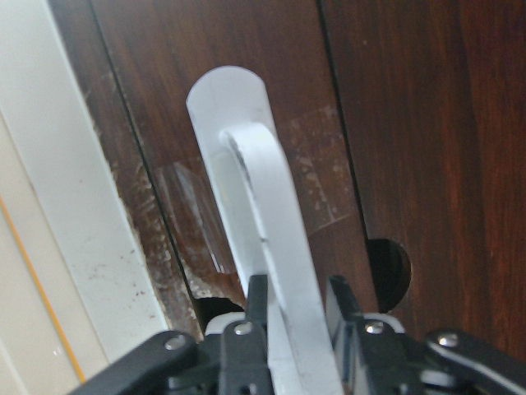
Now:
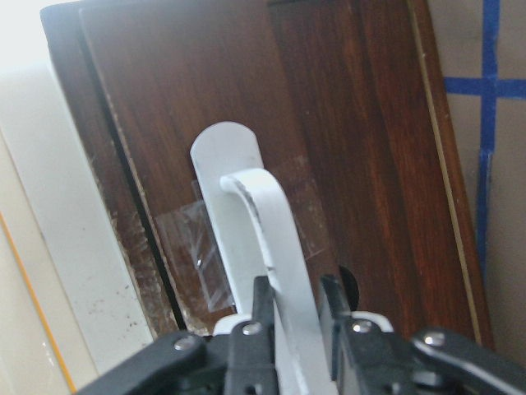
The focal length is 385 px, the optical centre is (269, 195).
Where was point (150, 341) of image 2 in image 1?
[161, 314]
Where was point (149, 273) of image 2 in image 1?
[156, 238]
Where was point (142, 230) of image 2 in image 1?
[148, 186]
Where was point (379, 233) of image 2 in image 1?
[444, 203]
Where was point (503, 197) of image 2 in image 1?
out of view
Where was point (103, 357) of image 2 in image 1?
[106, 329]
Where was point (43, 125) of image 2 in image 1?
[27, 47]
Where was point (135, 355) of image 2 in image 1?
on the gripper
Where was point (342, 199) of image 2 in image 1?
[401, 158]
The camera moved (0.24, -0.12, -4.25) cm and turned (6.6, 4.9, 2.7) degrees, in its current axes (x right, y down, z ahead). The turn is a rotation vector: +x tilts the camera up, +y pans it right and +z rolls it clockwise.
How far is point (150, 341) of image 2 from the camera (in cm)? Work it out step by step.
In image 1: (161, 314)
Lens distortion: small
Without the rotation = (161, 314) rotated by (-6.6, -4.9, -2.7) degrees = (126, 375)
Parallax in y = 375 - 341 = 34 px
Pixels from centre = 375 - 195 = 180 px
Depth = (focal length × move down - pixels from centre × move ahead) / parallax = (385 × (-0.12) - 180 × (-4.25)) / 34 = (-46.2 - (-765)) / 34 = 718.8 / 34 = 21.1 cm
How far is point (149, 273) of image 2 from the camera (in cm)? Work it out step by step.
In image 1: (156, 238)
Lens distortion: small
Without the rotation = (156, 238) rotated by (-6.6, -4.9, -2.7) degrees = (120, 292)
Parallax in x = 120 - 149 = -29 px
Pixels from centre = 120 - 269 = -149 px
Depth = (focal length × move right - pixels from centre × move ahead) / parallax = (385 × 0.24 - (-149) × (-4.25)) / (-29) = (92.4 - 633.25) / (-29) = -540.85 / (-29) = 18.7 cm
